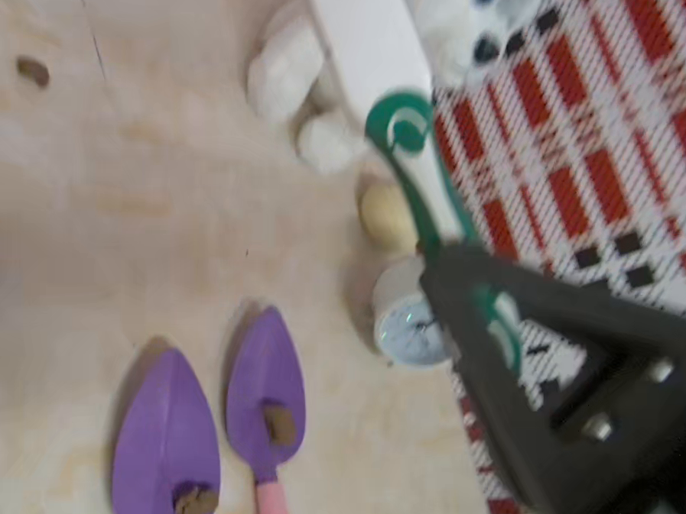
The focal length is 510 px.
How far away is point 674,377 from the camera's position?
154mm

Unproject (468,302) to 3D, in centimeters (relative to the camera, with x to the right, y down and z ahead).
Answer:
(3.6, 1.4, 17.0)

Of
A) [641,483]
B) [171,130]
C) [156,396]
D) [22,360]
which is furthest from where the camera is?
[171,130]

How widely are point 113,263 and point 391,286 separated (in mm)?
235

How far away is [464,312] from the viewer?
169 mm

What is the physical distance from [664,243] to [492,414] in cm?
44.7

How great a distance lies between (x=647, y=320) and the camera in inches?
6.36

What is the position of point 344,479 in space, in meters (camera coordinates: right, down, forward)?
(0.000, 0.157, 0.383)

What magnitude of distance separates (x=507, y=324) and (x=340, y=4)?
0.129 metres

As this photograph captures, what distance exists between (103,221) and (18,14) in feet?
0.433

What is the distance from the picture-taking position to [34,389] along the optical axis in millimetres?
232

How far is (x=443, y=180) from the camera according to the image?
19.2 centimetres

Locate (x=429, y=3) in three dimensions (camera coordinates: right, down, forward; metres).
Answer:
(0.051, -0.154, 0.383)

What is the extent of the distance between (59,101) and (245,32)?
0.218 m

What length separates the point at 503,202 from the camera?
622 mm

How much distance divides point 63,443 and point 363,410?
0.251 meters

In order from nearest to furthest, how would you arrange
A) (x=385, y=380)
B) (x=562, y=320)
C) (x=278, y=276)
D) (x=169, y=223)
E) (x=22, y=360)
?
(x=562, y=320), (x=22, y=360), (x=169, y=223), (x=278, y=276), (x=385, y=380)

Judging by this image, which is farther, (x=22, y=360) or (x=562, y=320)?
(x=22, y=360)

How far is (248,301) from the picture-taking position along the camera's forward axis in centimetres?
37.0

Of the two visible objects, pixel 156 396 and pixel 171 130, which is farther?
pixel 171 130

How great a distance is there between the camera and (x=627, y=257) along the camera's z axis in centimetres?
55.2

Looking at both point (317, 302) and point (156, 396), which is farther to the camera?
point (317, 302)

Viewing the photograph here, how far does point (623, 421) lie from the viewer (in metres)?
0.152
